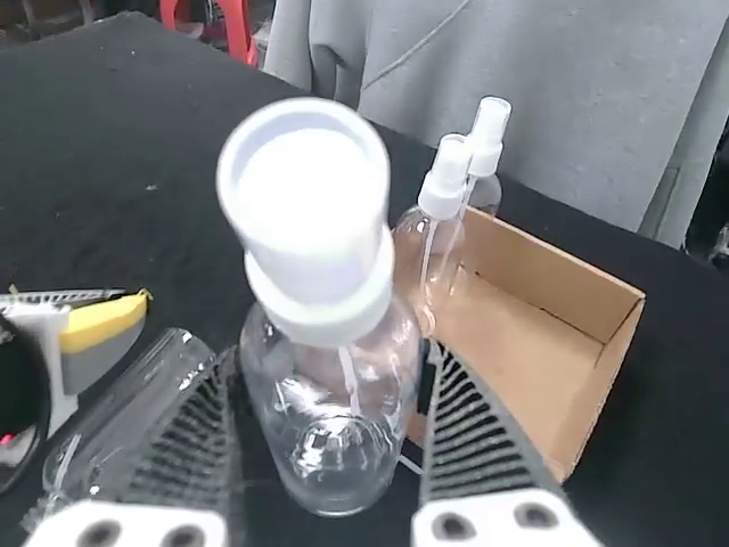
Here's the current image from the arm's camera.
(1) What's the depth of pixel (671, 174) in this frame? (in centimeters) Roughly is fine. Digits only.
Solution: 60
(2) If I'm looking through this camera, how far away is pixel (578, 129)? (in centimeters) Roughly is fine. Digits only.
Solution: 59
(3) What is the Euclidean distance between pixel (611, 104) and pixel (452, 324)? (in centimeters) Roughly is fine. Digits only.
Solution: 36
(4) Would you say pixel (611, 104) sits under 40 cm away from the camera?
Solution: No
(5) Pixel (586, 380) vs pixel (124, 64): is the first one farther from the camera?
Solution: No
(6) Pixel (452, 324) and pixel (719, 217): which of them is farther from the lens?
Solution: pixel (719, 217)
